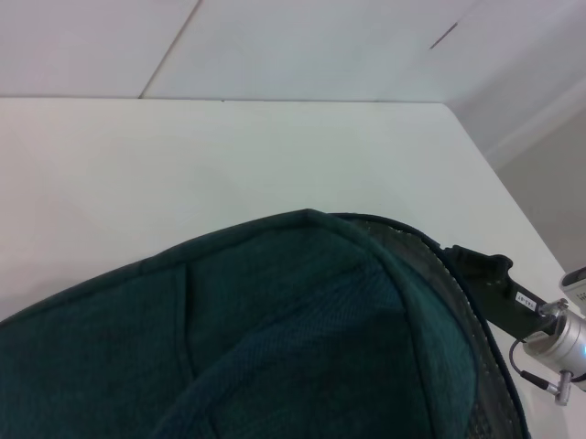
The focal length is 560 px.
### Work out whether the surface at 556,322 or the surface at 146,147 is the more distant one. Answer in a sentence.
The surface at 556,322 is deeper.

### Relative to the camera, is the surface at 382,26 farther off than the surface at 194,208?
Yes.

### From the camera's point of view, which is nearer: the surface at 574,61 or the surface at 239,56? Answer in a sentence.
The nearer one is the surface at 239,56.

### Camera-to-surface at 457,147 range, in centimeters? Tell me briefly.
89.9 cm or so.

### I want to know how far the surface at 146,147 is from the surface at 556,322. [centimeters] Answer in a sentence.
I get 43.4 cm.

